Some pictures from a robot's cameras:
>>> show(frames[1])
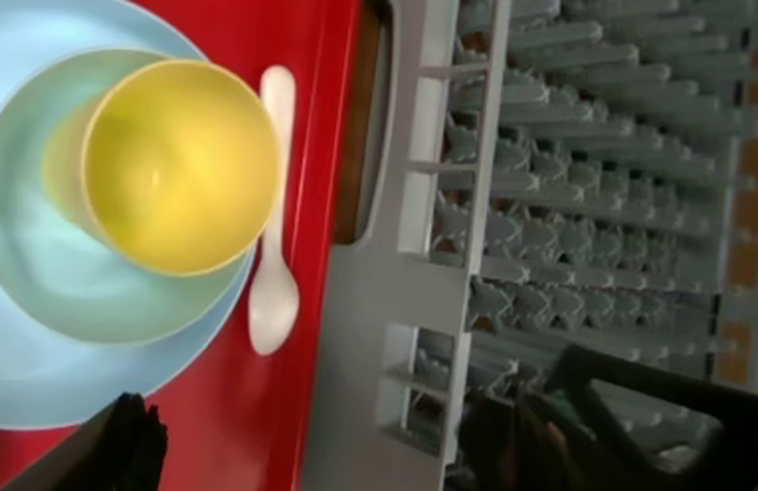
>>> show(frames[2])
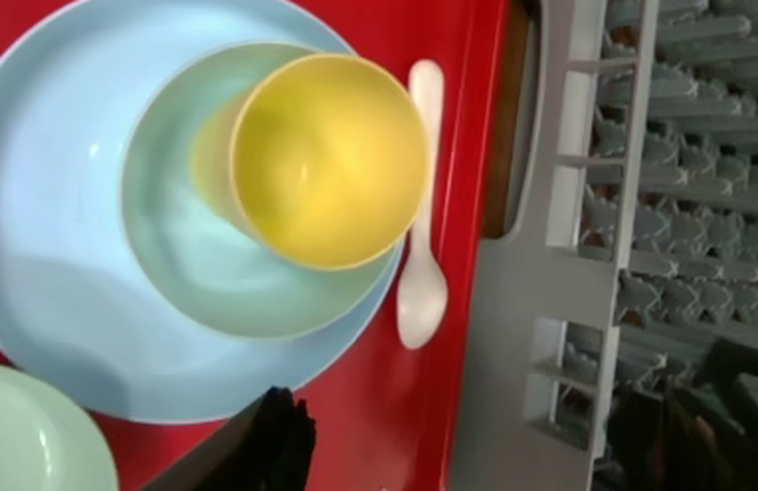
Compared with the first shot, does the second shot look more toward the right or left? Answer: left
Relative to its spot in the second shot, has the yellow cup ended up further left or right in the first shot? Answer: left
